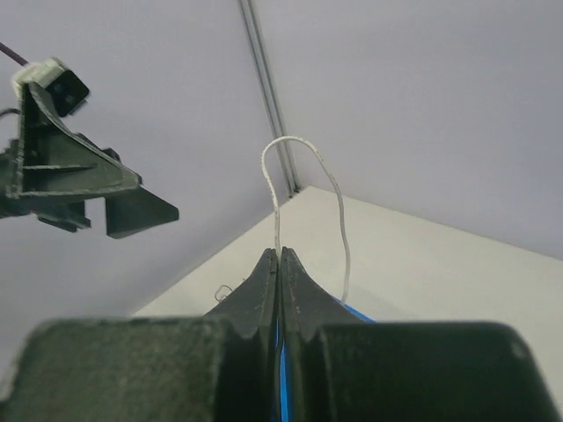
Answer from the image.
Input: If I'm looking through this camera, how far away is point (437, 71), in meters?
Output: 0.582 m
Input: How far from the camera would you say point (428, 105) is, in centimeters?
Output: 62.5 cm
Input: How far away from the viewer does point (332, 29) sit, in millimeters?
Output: 682 mm
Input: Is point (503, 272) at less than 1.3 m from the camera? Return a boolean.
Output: true
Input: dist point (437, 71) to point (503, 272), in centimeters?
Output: 37.4 cm
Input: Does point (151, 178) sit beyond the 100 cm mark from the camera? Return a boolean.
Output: false
